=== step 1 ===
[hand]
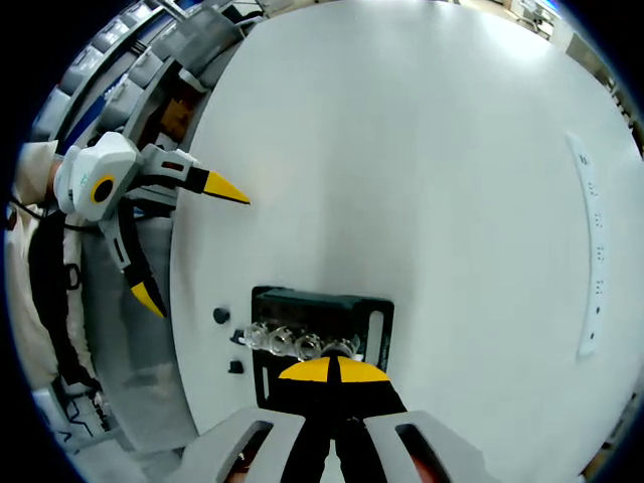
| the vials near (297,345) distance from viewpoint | 14.0 centimeters |
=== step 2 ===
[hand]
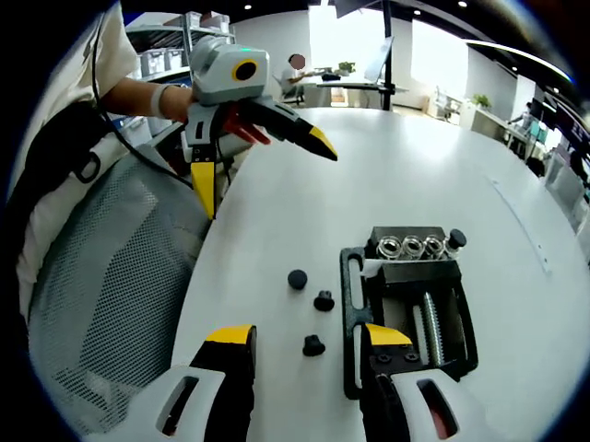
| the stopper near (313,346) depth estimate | 14.0 centimeters |
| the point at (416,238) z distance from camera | 15.3 centimeters |
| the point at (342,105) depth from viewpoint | 312.9 centimeters |
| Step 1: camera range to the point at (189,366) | 24.3 centimeters |
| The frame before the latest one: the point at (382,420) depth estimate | 4.9 centimeters |
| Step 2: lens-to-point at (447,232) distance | 21.5 centimeters |
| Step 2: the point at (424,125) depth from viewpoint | 50.3 centimeters |
